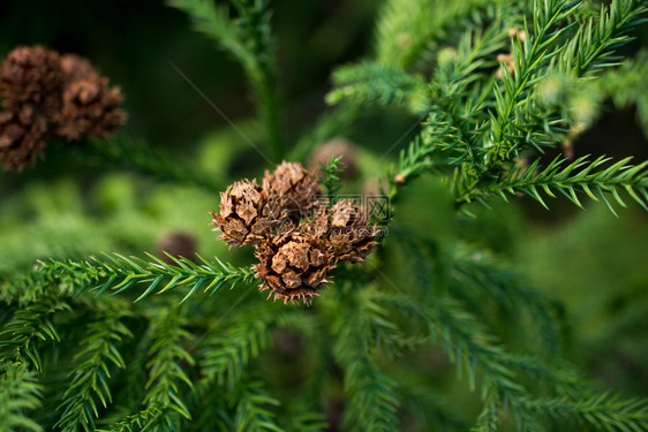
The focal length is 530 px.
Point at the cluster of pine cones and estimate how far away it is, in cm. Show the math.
Pixel: (293, 230)
Edges: (220, 197), (362, 260)
Apparent span = √((362 − 220)² + (260 − 197)²) = 155 px
Real span ≈ 3.8 cm
Distance from the camera = focal length × real span ÷ apparent span = 530 × 3.8 ÷ 155 = 13.0 cm
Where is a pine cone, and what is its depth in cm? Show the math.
Pixel: (293, 265)
Edges: (255, 266), (333, 264)
Apparent span = √((333 − 255)² + (266 − 264)²) = 78 px
Real span ≈ 1.8 cm
Distance from the camera = focal length × real span ÷ apparent span = 530 × 1.8 ÷ 78 = 12.2 cm
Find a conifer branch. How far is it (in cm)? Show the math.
Pixel: (132, 277)
Edges: (14, 283), (251, 274)
Apparent span = √((251 − 14)² + (283 − 274)²) = 237 px
Real span ≈ 5.9 cm
Distance from the camera = focal length × real span ÷ apparent span = 530 × 5.9 ÷ 237 = 13.2 cm
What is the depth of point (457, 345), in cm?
16.9
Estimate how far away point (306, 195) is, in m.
0.14
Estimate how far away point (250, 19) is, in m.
0.18
